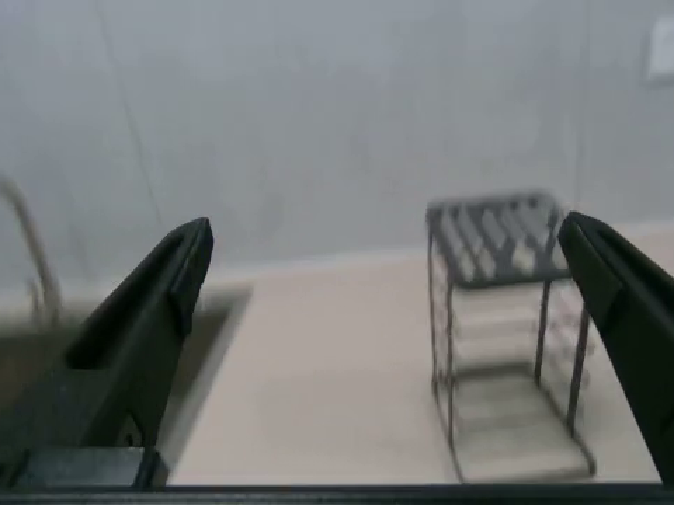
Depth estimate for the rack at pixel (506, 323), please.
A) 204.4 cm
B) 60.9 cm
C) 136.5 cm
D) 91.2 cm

B) 60.9 cm

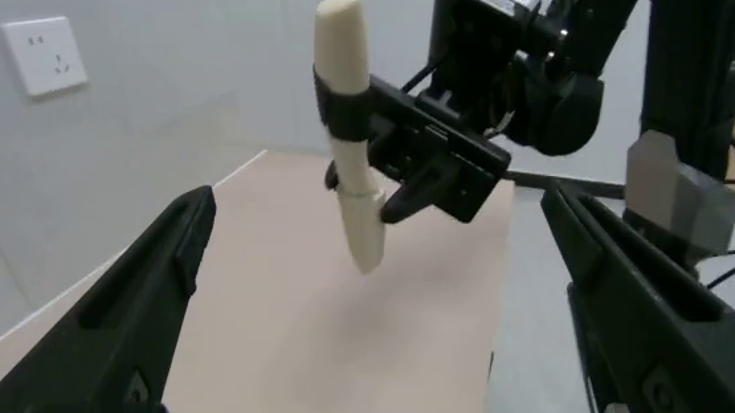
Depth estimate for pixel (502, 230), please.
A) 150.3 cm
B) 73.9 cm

B) 73.9 cm

